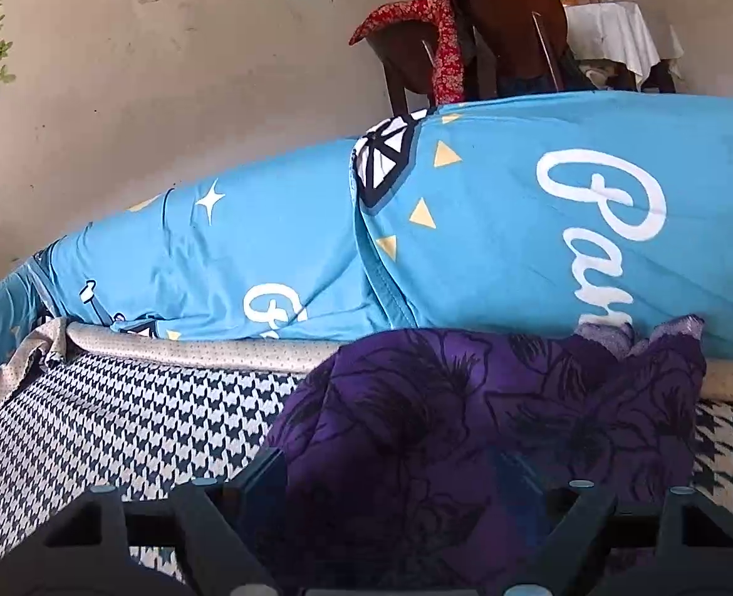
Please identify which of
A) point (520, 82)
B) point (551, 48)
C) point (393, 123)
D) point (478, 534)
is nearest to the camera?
point (478, 534)

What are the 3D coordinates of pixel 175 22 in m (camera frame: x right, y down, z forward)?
(-0.600, -0.876, 1.195)

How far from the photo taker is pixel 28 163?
98.8cm

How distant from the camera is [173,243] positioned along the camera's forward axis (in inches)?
18.86

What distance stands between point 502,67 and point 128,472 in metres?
1.369

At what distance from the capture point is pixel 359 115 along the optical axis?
1.676 m

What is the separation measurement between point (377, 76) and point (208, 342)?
156.7 cm

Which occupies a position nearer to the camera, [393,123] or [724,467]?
[724,467]

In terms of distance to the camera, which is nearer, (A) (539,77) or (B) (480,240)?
(B) (480,240)

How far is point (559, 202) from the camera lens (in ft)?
0.886

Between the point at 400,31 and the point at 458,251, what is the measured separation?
1346mm

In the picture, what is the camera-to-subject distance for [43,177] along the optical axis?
1.025 metres

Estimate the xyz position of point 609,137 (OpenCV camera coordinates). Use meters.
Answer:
(0.146, -0.102, 0.246)

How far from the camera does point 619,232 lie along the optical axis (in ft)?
0.831

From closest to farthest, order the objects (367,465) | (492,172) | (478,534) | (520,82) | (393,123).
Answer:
(478,534), (367,465), (492,172), (393,123), (520,82)

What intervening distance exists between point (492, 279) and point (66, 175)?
4.061ft

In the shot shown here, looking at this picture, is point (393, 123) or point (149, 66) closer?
point (393, 123)

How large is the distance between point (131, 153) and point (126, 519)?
1362mm

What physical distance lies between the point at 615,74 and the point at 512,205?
1492mm

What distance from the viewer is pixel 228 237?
0.434 meters

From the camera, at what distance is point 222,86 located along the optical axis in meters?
1.337

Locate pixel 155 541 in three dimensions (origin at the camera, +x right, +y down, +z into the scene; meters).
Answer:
(-0.042, 0.046, 0.076)

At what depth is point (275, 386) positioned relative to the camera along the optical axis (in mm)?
375
